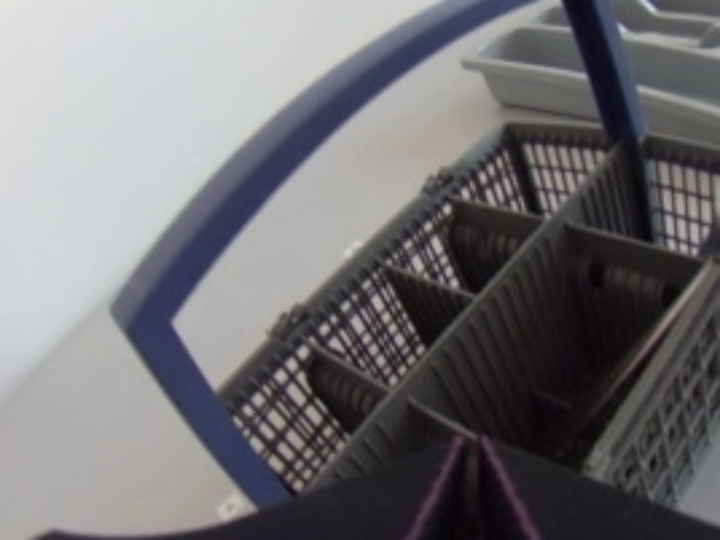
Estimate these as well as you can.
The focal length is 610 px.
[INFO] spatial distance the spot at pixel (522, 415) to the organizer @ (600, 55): 15.6cm
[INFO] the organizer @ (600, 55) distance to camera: 22.7cm
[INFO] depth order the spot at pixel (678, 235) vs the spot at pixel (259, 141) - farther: the spot at pixel (678, 235)
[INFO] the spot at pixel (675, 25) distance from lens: 55.5cm
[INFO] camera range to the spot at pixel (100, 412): 49.6cm
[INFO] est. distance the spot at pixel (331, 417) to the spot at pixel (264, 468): 9.8cm
